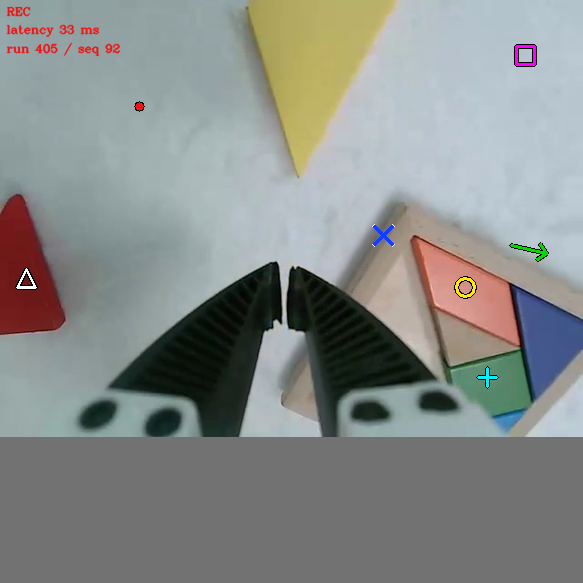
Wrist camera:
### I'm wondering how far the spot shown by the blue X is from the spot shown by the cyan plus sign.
Straight line: 9.2 centimeters.

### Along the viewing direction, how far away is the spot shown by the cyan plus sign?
Roughly 20.6 centimeters.

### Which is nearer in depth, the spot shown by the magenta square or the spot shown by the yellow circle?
The spot shown by the magenta square, it seems.

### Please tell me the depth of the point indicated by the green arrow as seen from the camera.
It's about 19.0 centimeters away.

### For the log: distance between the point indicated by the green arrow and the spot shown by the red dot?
Approximately 19.4 centimeters.

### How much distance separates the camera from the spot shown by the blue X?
Approximately 18.9 centimeters.

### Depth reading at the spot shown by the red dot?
Looks like 17.9 centimeters.

